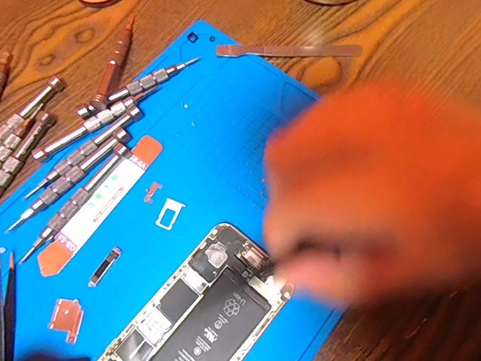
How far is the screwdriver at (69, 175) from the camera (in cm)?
23.2
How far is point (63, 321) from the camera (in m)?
0.206
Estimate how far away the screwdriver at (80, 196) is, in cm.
22.8
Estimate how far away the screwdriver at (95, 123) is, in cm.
24.7
